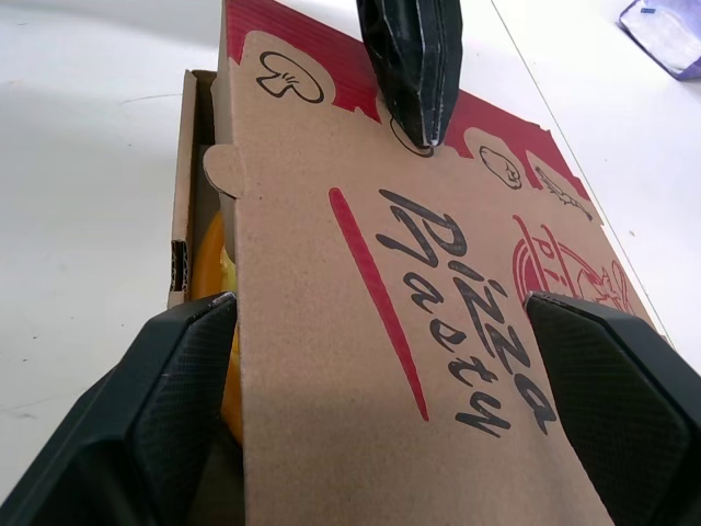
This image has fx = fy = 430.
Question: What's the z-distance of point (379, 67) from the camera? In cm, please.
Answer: approximately 15.0 cm

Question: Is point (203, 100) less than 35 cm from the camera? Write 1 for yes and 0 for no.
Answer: 1

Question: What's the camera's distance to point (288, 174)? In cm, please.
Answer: approximately 11.3 cm

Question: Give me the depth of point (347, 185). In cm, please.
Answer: approximately 12.1 cm

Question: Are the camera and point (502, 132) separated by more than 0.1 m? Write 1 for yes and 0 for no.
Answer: 1

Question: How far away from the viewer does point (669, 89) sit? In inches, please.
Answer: approximately 19.1 in

